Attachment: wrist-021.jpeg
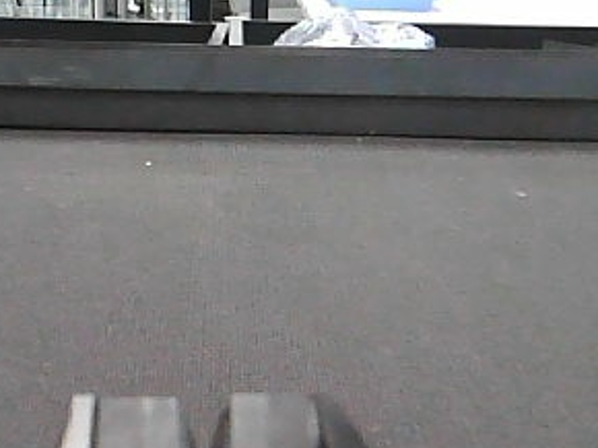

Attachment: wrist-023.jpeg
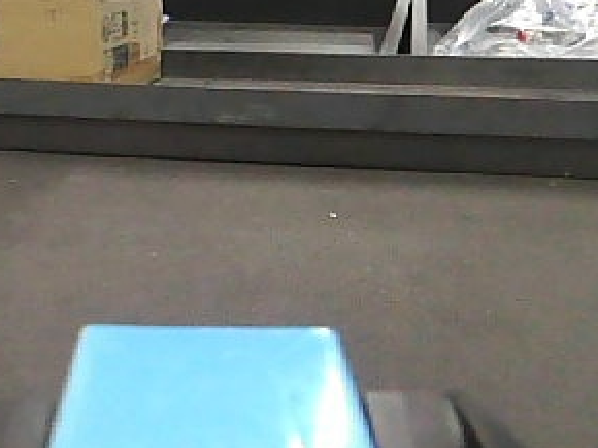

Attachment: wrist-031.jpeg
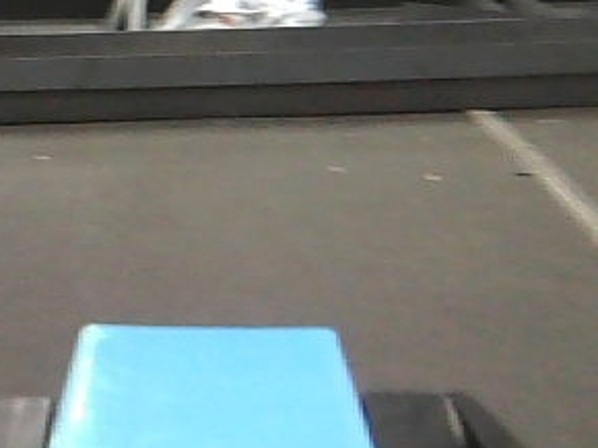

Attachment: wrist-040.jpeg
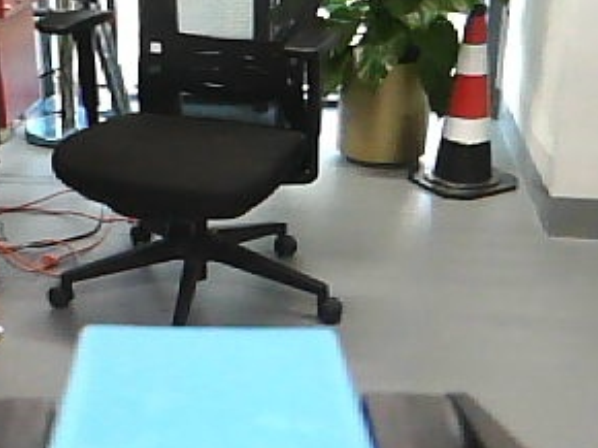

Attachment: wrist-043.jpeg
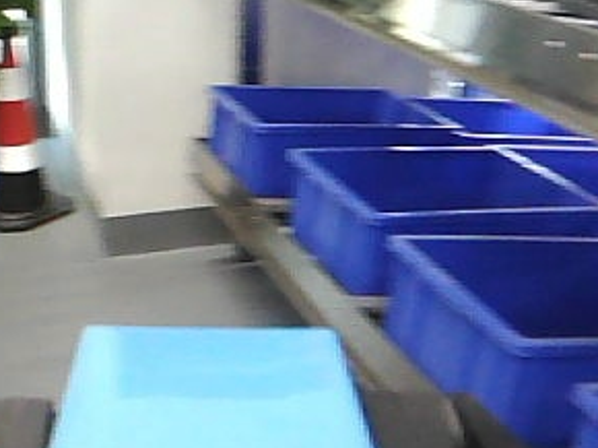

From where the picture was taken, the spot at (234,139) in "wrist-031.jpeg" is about 108 centimetres away.
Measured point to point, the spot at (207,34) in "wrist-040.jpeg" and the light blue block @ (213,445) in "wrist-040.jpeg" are 233 centimetres apart.
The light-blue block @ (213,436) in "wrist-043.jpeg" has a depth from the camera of 10 centimetres.
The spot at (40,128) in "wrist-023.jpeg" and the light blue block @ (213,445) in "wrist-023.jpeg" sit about 95 centimetres from each other.
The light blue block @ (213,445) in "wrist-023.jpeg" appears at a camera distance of 9 centimetres.
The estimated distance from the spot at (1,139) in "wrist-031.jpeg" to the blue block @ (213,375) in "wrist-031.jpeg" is 102 centimetres.
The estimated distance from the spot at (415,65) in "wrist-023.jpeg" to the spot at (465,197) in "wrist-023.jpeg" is 31 centimetres.
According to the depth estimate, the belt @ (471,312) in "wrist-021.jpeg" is 59 centimetres from the camera.
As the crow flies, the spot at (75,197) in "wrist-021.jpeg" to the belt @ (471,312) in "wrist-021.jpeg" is 32 centimetres.
